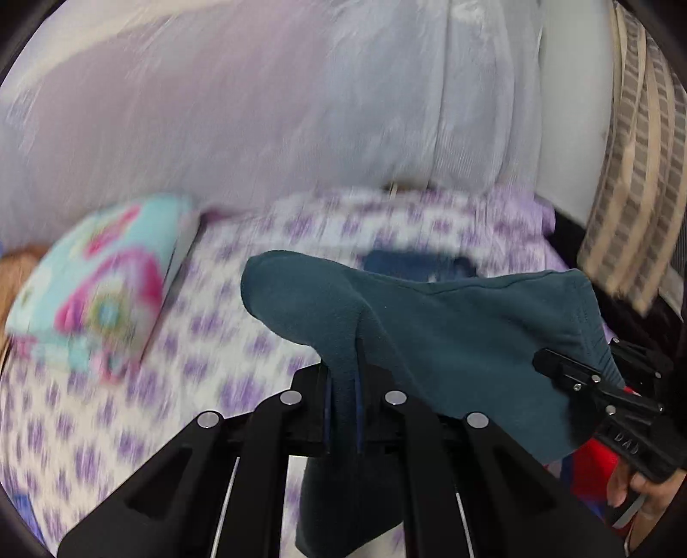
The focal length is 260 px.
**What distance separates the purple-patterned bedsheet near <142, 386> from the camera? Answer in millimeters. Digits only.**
277

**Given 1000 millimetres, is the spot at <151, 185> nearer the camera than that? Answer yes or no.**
Yes.

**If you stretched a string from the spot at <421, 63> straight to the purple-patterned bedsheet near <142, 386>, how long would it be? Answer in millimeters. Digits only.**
807

